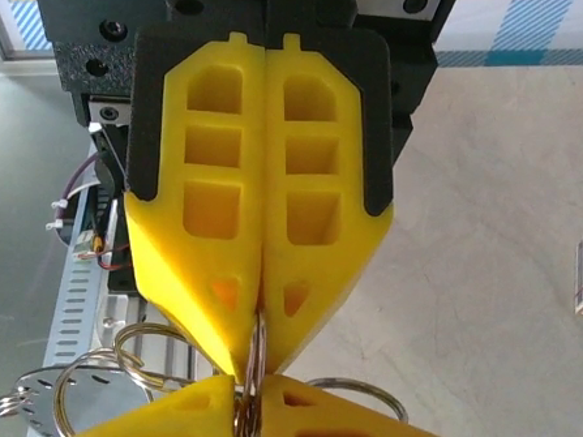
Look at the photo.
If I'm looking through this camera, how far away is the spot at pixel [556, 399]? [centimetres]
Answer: 46.2 cm.
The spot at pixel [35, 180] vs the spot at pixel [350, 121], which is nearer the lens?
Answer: Pretty sure it's the spot at pixel [350, 121].
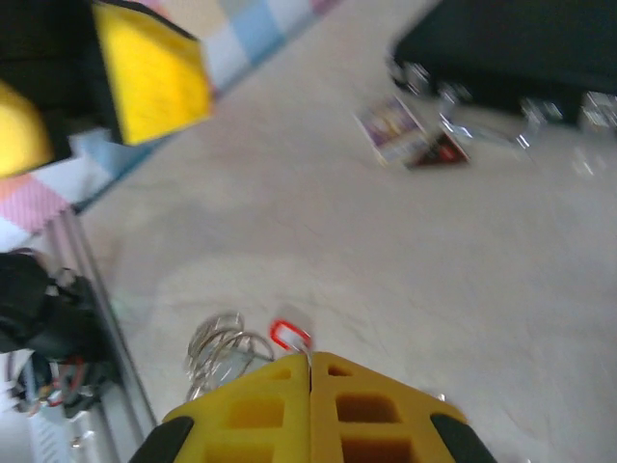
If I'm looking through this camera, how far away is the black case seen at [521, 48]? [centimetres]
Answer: 37.3 cm.
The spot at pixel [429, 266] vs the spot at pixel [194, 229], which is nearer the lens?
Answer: Pretty sure it's the spot at pixel [429, 266].
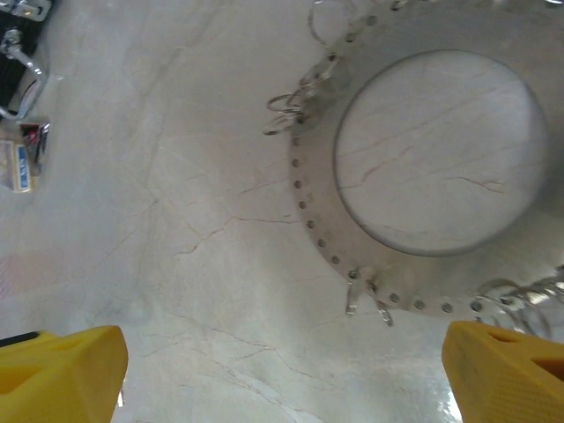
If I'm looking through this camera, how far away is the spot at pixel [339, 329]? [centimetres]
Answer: 18.6 cm.
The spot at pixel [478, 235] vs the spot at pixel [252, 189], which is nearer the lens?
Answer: Pretty sure it's the spot at pixel [478, 235].
